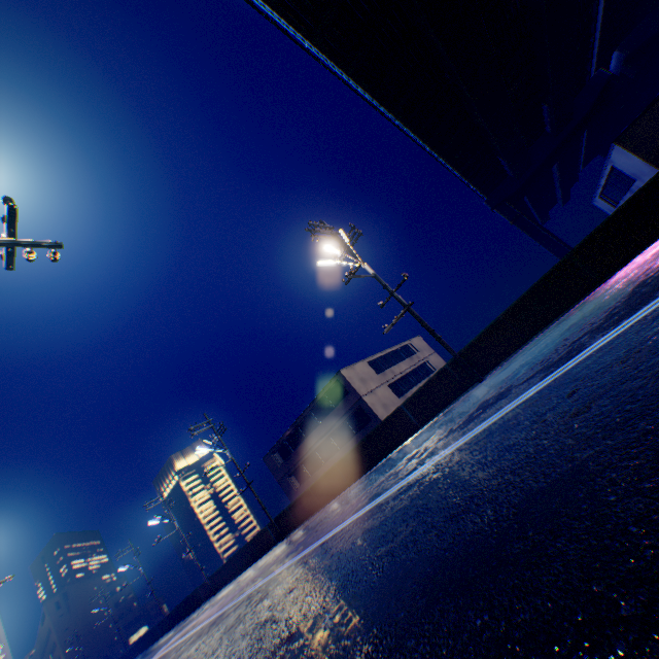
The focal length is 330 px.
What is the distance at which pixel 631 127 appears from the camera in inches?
658

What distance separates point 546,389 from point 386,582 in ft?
10.4

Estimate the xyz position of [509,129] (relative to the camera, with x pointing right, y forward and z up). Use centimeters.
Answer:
(1519, 2786, 1693)

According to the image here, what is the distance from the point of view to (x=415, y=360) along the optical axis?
38.8 m

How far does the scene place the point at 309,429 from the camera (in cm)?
3334

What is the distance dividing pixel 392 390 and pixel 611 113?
6135 cm

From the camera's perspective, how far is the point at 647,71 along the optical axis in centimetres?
5012

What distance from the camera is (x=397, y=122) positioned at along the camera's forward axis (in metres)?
21.4

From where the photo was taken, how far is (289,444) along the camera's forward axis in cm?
3534

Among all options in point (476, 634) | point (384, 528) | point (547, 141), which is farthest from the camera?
point (547, 141)

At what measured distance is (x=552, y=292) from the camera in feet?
35.9

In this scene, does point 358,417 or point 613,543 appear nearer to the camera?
point 613,543

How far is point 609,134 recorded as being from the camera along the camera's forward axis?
2419 inches

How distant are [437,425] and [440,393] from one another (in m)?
3.19

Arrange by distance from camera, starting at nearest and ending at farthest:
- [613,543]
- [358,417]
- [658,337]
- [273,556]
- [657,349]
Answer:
[613,543]
[657,349]
[658,337]
[273,556]
[358,417]

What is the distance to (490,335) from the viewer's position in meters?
12.2

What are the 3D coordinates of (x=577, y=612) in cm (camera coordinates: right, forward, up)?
(96, 128, -109)

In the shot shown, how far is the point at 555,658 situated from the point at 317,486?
19087 mm

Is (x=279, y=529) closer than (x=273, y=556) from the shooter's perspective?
No

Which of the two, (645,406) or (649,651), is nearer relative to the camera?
(649,651)

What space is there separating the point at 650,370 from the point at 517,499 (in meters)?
1.49

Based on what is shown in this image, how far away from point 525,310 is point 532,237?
1424 inches

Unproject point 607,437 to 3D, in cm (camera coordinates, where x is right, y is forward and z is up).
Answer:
(187, 222, -72)
